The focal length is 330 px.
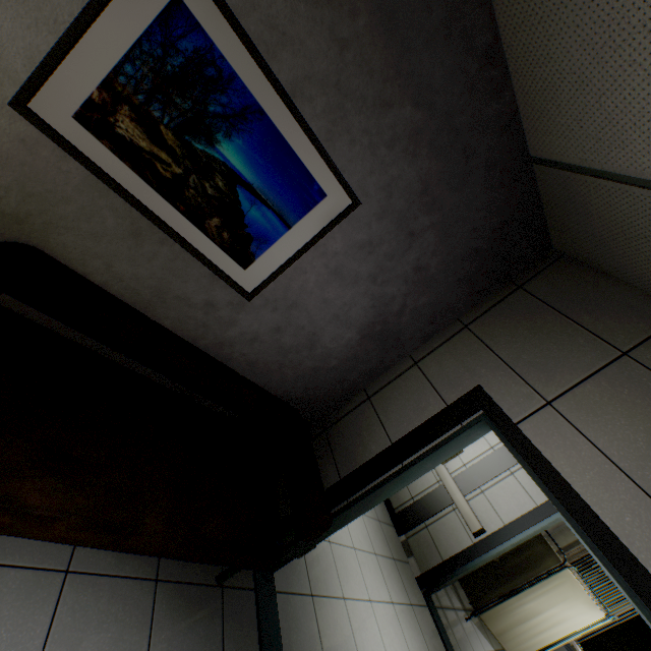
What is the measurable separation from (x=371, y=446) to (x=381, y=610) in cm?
234

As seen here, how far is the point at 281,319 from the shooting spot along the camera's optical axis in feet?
7.23

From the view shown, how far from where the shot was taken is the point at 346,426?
2.72 meters

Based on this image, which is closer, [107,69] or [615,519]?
[107,69]

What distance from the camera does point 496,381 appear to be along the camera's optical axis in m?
2.19

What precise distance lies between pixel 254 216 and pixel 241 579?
2.53 meters

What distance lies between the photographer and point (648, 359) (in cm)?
178

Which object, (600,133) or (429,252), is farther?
(429,252)

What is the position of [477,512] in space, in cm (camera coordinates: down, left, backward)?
(261, -213, -455)

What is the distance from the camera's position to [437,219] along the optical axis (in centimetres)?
209

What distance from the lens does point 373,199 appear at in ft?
6.25

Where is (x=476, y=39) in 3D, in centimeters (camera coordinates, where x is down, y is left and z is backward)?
(-140, -74, -159)

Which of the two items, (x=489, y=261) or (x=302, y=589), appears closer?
(x=489, y=261)

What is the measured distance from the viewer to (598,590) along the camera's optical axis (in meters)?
6.69

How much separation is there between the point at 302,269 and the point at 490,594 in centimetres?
609

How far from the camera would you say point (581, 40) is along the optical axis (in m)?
1.30

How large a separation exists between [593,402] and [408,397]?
1119mm

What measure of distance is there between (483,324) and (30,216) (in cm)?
281

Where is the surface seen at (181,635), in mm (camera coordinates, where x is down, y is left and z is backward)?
(1754, 815, -1843)

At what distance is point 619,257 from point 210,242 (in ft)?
7.90

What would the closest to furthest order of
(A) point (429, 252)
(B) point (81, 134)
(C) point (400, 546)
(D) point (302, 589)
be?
(B) point (81, 134), (A) point (429, 252), (D) point (302, 589), (C) point (400, 546)

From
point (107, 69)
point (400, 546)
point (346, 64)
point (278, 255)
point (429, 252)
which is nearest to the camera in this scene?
point (107, 69)

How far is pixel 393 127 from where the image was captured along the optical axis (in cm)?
171
